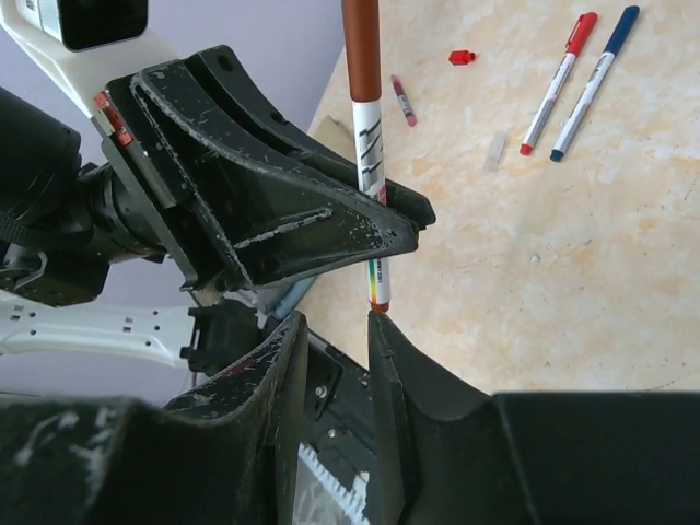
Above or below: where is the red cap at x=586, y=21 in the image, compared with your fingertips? above
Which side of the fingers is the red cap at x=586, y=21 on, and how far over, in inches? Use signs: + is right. 8.7
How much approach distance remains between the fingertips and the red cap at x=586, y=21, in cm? 34.0
